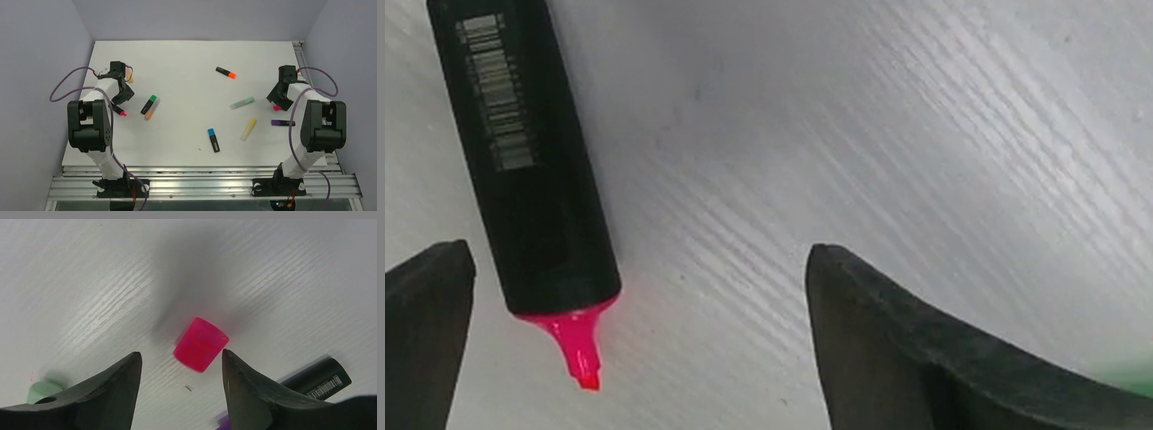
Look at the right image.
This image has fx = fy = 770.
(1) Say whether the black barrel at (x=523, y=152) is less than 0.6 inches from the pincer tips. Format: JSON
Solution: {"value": false}
